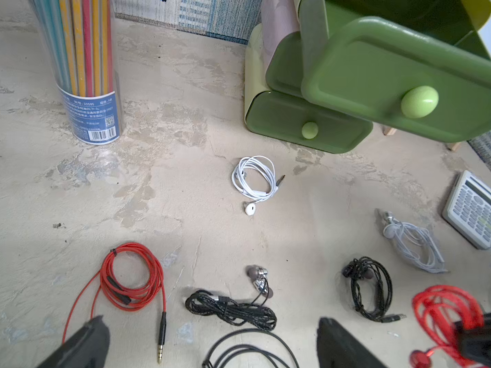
Q: Tell me how far the end effector's fingertips are from the black earphones seen at (230, 311). In inches, please. Answer in a sentence.
A: The black earphones seen at (230, 311) is located 5.8 inches from the end effector's fingertips.
